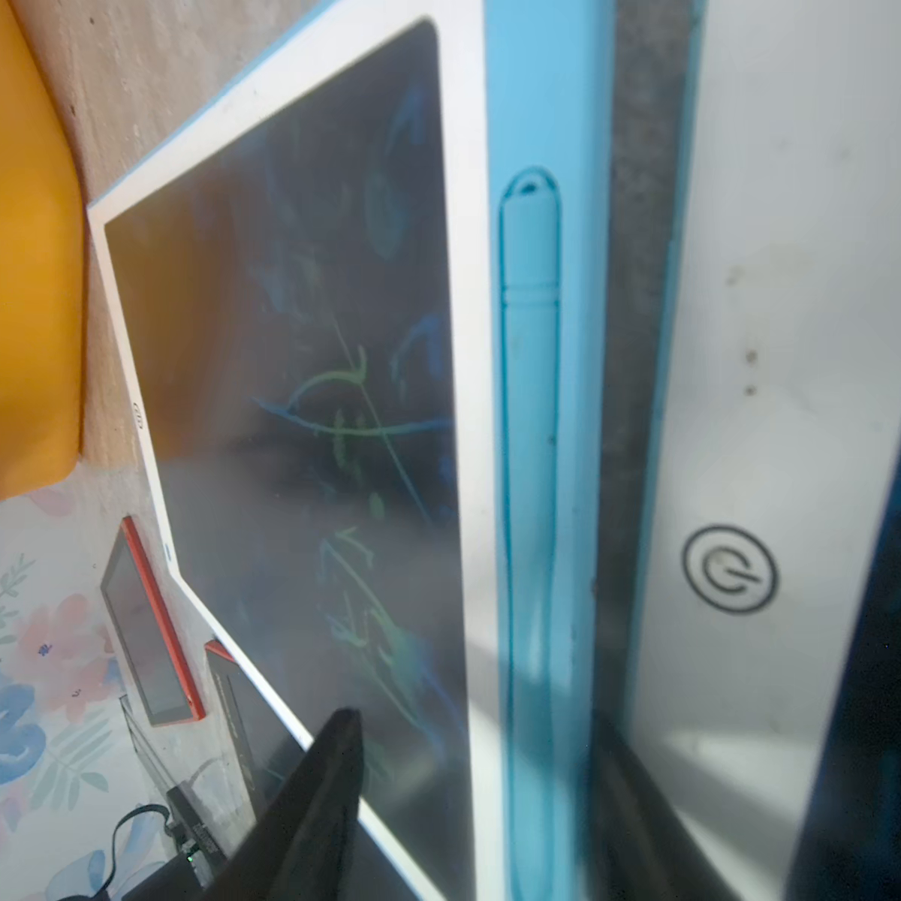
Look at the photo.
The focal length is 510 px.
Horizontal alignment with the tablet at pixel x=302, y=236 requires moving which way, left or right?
I'm going with left.
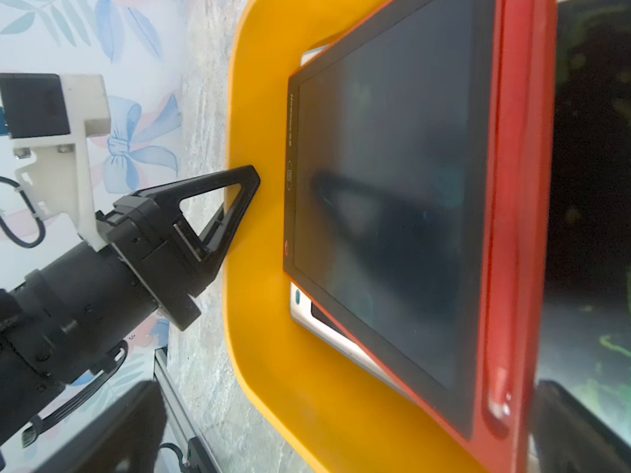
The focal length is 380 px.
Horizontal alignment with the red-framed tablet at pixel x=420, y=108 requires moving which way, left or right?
I'm going with right.
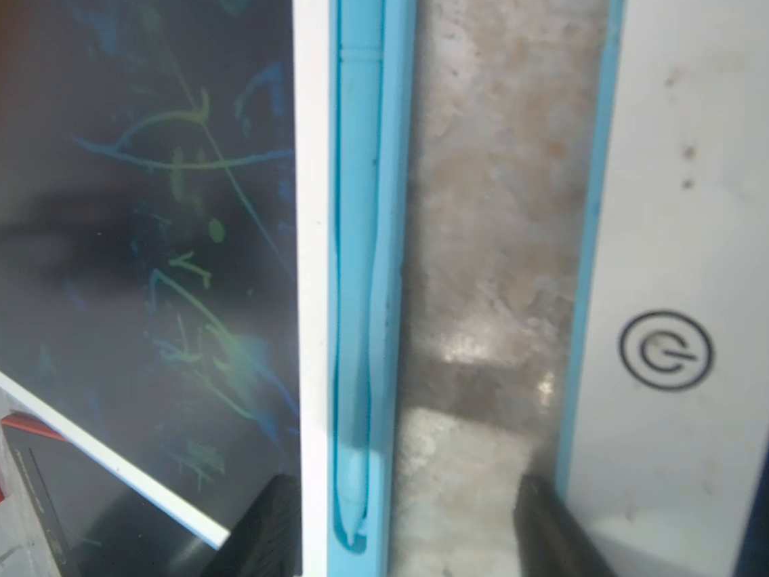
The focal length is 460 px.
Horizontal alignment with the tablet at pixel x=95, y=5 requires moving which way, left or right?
I'm going with left.
